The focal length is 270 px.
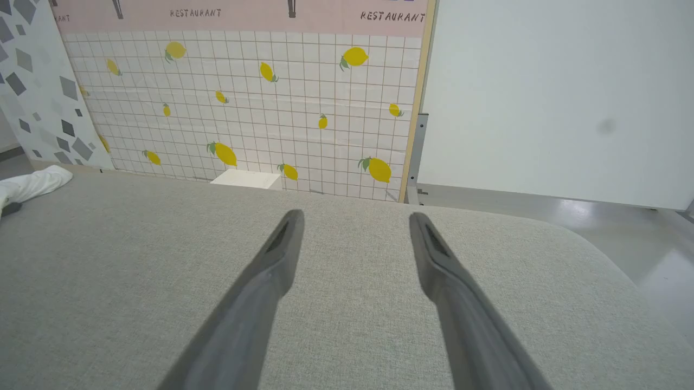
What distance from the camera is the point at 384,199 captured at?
102.7 cm

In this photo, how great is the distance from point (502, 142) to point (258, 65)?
3.114 ft

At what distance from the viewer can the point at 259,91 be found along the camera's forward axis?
90.7 centimetres

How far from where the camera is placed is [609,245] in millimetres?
1017

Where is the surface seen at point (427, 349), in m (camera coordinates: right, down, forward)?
(0.074, 0.141, 0.236)

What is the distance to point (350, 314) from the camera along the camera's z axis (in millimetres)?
263

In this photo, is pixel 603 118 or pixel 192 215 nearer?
pixel 192 215

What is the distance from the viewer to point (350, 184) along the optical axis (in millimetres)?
1023

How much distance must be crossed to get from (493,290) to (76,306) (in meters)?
0.44

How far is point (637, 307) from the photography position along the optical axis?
287 mm

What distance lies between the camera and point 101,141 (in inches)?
44.29

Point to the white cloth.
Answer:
(30, 184)

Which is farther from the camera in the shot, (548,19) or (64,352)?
(548,19)

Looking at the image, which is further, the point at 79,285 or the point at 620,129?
the point at 620,129

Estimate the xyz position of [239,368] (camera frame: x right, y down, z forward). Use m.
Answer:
(-0.027, 0.046, 0.068)

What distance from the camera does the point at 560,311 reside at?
0.906 feet

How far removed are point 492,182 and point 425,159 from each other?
30.8 cm

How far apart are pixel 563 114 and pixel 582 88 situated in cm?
10.1
